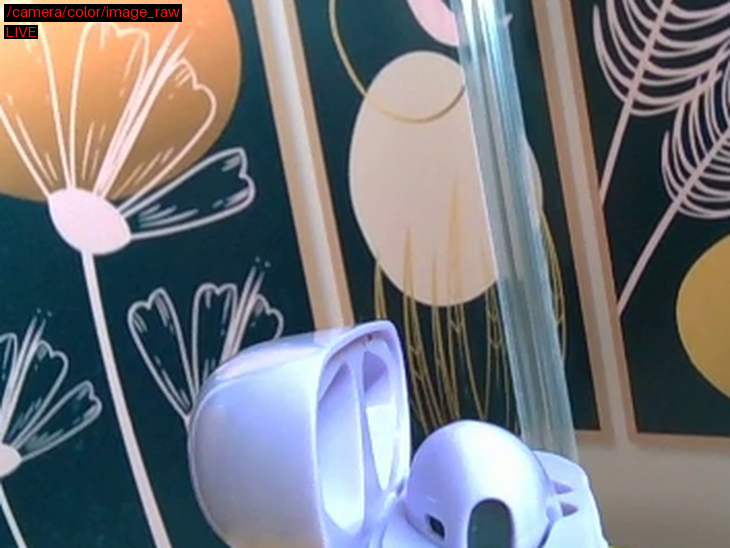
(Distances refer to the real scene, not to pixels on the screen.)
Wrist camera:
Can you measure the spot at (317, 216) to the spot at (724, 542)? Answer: 20.1 inches
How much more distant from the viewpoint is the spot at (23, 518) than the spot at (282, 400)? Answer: 17.9 inches
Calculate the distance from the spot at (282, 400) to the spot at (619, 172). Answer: 30.0 inches
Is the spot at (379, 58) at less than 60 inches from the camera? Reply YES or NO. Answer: YES
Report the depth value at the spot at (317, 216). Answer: 27.9 inches
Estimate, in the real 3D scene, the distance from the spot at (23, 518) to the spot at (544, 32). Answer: 24.5 inches
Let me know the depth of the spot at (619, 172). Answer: 30.9 inches
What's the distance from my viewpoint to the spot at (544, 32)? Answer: 32.0 inches
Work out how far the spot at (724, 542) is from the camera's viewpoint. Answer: 30.2 inches
